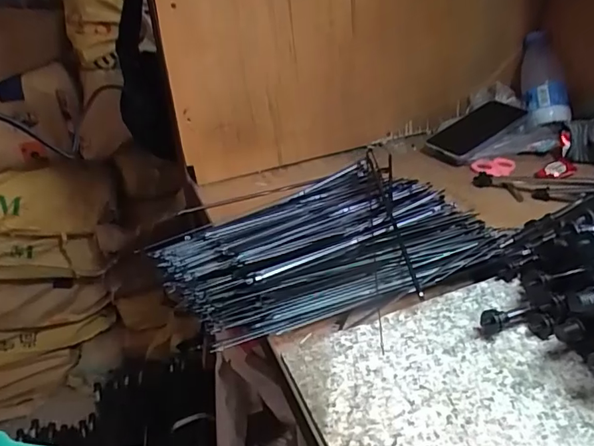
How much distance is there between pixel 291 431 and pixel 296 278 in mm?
427

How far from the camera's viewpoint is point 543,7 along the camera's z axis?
0.758m

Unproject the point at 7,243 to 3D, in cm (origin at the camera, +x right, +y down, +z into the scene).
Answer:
(-67.1, 4.8, 115.3)

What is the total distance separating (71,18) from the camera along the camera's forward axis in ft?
3.589

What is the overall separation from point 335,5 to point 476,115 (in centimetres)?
29.5

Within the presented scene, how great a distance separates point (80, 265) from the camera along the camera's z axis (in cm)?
121.5

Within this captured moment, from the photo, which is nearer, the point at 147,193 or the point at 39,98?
the point at 39,98

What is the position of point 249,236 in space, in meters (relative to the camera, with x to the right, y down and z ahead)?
(-0.049, 0.014, 0.517)

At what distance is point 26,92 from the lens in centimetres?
100.5

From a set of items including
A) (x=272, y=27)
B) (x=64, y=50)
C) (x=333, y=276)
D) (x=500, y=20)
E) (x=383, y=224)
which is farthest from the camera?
(x=64, y=50)

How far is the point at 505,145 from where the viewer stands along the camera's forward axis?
734 millimetres

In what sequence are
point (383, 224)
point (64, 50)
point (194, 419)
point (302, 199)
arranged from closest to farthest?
point (383, 224) < point (302, 199) < point (194, 419) < point (64, 50)

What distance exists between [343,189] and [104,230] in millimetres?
763

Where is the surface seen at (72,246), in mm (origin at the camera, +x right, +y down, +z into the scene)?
(-535, 57, 1187)

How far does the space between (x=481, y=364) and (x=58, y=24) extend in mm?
1181

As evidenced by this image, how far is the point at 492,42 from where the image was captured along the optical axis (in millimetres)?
792

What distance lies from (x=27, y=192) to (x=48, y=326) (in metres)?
0.444

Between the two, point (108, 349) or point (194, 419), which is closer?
point (194, 419)

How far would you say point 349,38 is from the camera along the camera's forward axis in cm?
69.8

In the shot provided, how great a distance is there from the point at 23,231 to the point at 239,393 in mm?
663

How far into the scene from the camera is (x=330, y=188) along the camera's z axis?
0.605 m

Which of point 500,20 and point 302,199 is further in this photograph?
point 500,20

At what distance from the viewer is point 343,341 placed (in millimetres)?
428
